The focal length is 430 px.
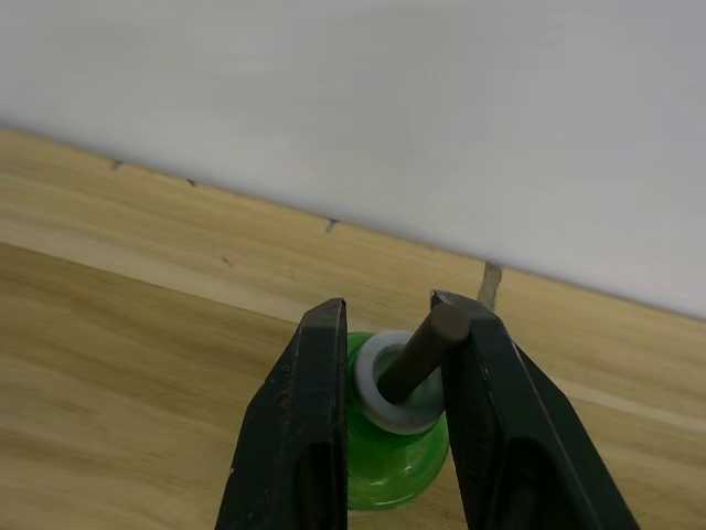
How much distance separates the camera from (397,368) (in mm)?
80

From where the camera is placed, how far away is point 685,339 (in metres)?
0.221

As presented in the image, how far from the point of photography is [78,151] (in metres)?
0.222

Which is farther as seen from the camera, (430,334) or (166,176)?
(166,176)

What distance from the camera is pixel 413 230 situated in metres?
0.230

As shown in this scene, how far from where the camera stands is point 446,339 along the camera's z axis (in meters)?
0.071

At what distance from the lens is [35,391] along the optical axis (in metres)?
0.152

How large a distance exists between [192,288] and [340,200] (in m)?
0.089

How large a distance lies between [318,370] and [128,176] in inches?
7.73

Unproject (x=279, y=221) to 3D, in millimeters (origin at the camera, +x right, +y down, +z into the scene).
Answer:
(-38, -24, 217)

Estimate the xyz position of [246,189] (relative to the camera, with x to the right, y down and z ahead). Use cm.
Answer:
(-5.8, -4.2, 23.1)

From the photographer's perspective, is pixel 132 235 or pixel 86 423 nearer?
pixel 86 423

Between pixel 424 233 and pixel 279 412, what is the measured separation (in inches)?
7.00

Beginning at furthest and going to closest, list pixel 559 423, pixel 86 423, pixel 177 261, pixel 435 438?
pixel 177 261 → pixel 86 423 → pixel 435 438 → pixel 559 423

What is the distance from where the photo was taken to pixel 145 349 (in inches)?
6.57

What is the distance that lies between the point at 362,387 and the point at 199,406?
0.100 m

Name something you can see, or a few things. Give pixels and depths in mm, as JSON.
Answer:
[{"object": "dark wick rod", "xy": [425, 348], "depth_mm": 74}, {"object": "green liquid bottle", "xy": [391, 447], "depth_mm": 90}]

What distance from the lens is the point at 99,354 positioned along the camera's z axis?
163 millimetres
